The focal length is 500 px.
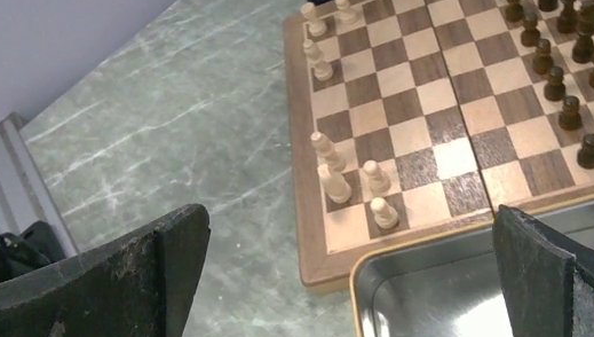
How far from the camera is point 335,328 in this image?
0.359 meters

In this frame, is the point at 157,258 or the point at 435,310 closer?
the point at 157,258

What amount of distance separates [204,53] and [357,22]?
19.7cm

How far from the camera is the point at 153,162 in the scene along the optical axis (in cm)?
52.3

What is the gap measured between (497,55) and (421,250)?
0.177 metres

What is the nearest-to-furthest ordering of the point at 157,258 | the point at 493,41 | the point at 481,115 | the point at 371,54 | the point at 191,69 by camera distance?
the point at 157,258 < the point at 481,115 < the point at 493,41 < the point at 371,54 < the point at 191,69

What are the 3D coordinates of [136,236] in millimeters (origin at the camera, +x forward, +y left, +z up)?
(120, 36, -15)

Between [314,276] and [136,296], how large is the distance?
25.5cm

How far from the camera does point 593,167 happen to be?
12.17 inches

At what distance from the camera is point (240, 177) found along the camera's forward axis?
466 millimetres

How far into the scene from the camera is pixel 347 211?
37.3 centimetres

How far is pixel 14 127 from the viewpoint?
2.129 ft

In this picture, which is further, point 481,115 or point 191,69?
point 191,69

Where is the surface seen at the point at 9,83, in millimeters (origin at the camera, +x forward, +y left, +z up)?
(641, 339, 102)

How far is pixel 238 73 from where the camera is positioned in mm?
539

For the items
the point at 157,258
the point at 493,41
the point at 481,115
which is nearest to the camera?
the point at 157,258

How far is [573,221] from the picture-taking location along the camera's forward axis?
29.6 centimetres

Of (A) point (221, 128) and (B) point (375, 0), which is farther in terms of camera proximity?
(A) point (221, 128)

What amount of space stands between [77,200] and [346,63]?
0.308 m

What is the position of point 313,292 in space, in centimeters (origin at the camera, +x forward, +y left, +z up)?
(37.9, -1.3, -9.4)

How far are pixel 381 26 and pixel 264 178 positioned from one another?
0.176m

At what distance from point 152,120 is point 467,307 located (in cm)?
38.2

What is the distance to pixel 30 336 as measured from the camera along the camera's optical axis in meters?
0.080
